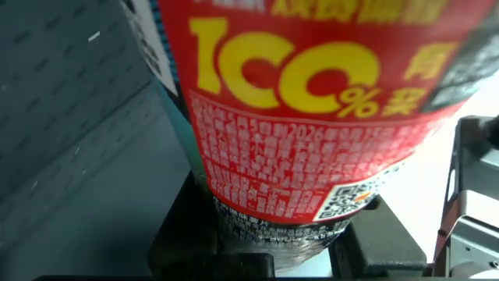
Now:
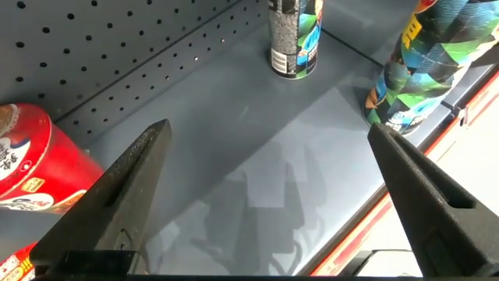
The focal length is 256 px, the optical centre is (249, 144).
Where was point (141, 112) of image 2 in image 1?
[60, 213]
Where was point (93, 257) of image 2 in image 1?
on the gripper
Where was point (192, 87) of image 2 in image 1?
[124, 168]
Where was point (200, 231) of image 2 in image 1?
out of view
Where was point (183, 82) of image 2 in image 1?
[112, 164]
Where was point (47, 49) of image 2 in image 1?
out of view
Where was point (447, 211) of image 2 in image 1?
on the gripper
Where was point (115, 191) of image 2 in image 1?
on the gripper
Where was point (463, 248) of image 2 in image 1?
on the gripper
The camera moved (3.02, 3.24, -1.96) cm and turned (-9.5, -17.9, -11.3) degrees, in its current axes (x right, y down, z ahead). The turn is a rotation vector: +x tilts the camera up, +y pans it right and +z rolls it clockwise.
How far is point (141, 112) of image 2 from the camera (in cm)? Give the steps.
Same point in image 1: (60, 213)
Lens distortion: small
With the camera's turn undone = (60, 213) rotated by (9.5, 17.9, 11.3) degrees = (161, 137)
Shift in y = 137 - 112 = 25 px
Pixels from centre = 137 - 144 = -7 px
Depth = (focal length * move down - pixels from centre * move ahead) / shift = (256 * 3.24 - (-7) * (-1.96)) / 25 = (829.44 - 13.72) / 25 = 815.72 / 25 = 32.6 cm
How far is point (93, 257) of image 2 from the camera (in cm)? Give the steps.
Same point in image 1: it moves with the camera, so can't triangulate
Estimated depth: about 6.3 cm
